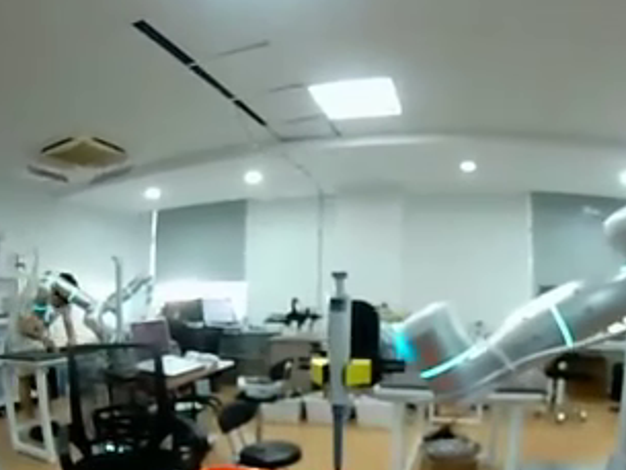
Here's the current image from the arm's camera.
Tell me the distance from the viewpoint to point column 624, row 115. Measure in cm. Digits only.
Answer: 275.0
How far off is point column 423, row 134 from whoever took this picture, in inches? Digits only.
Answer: 148.5
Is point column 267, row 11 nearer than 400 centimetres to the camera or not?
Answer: Yes
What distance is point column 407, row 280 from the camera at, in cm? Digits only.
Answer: 516.6
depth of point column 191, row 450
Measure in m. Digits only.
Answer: 1.601
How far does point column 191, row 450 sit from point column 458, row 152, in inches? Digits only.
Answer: 136.1
